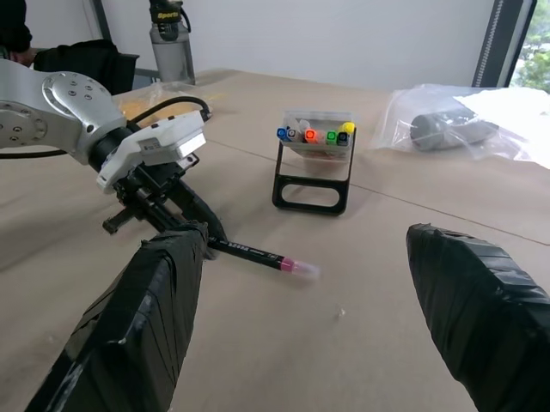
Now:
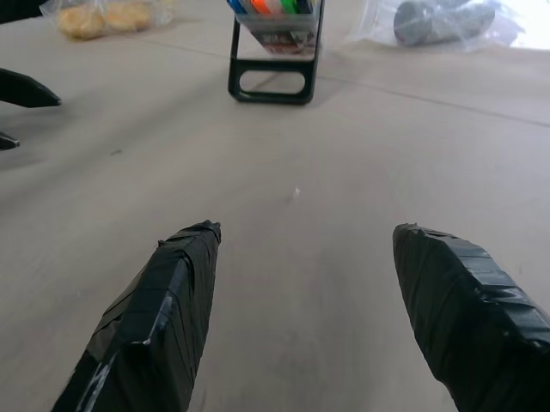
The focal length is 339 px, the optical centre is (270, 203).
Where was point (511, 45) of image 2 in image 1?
[515, 158]
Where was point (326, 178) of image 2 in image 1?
[365, 298]
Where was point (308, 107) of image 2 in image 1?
[342, 218]
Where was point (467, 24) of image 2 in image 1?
[475, 136]
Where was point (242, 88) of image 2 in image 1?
[284, 199]
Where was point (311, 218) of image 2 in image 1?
[355, 339]
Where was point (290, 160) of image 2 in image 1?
[332, 276]
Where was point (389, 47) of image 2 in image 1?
[408, 153]
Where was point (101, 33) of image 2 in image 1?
hidden
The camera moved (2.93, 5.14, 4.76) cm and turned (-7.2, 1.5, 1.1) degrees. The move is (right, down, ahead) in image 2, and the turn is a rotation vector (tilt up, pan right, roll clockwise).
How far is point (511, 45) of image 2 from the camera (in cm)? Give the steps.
In image 1: (515, 158)
Lens distortion: small
Without the rotation = (515, 158) rotated by (7.2, -1.5, -1.1) degrees = (506, 110)
Shift in y = 110 - 45 = 65 px
Pixels from centre = 110 - 203 = -93 px
Depth = (focal length * move down - pixels from centre * move ahead) / shift = (339 * 5.14 - (-93) * 4.76) / 65 = (1742.46 - (-442.68)) / 65 = 2185.14 / 65 = 33.6 cm
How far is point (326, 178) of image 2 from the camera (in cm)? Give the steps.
In image 1: (365, 298)
Lens distortion: small
Without the rotation = (365, 298) rotated by (7.2, -1.5, -1.1) degrees = (354, 251)
Shift in y = 251 - 178 = 73 px
Pixels from centre = 251 - 203 = 48 px
Depth = (focal length * move down - pixels from centre * move ahead) / shift = (339 * 5.14 - 48 * 4.76) / 73 = (1742.46 - 228.48) / 73 = 1513.98 / 73 = 20.7 cm
